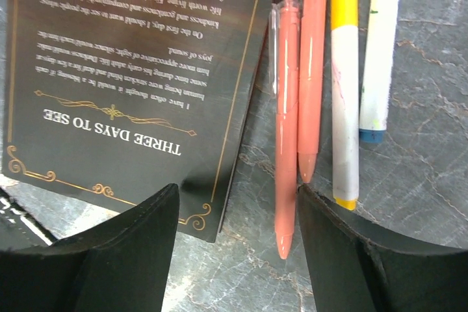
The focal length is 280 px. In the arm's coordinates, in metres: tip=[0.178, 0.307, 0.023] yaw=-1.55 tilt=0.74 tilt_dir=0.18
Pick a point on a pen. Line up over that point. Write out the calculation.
Pen: at (344, 34)
Going straight down, the gripper lands at: (242, 181)
Offset right in the image ≈ 0.052 m
Offset up in the image ≈ 0.078 m
Image right, in the arm's axes = (cos(yaw), sin(yaw)) = (cos(-1.55), sin(-1.55)) = (0.021, -1.000)
Image up, in the arm's axes = (-sin(yaw), cos(yaw)) = (1.000, 0.021)
Move = offset right × image right + offset up × image up = 0.052 × (0.021, -1.000) + 0.078 × (1.000, 0.021) = (0.079, -0.050) m
Target = tip + move = (0.178, 0.307) + (0.079, -0.050) = (0.257, 0.257) m
Length of the move = √(0.079² + (-0.050)²) = 0.093 m
Lined up before moving (within 0.02 m)? 0.093 ≥ 0.02, so no
